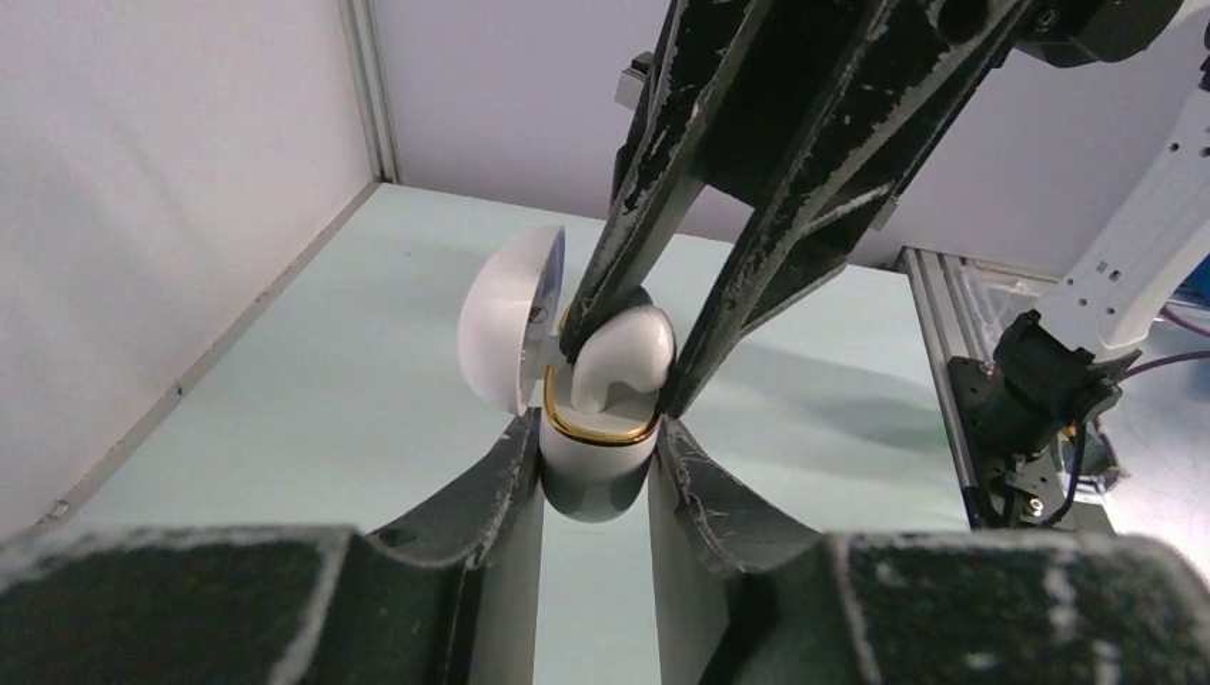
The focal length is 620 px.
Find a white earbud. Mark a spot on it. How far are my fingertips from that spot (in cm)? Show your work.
Where the fingertips would meet: at (602, 422), depth ≈ 14.9 cm
White earbud: at (628, 350), depth ≈ 10.8 cm
Forward = object depth - fingertip depth = 10.8 - 14.9 = -4.1 cm
Right of the fingertips ≈ 0.5 cm
Down from the fingertips ≈ -1.8 cm
Distance = √(forward² + right² + down²) = √((-4.1)² + 0.5² + (-1.8)²) = 4.5 cm
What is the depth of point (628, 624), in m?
0.44
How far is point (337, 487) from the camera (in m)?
0.50
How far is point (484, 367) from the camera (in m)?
0.10
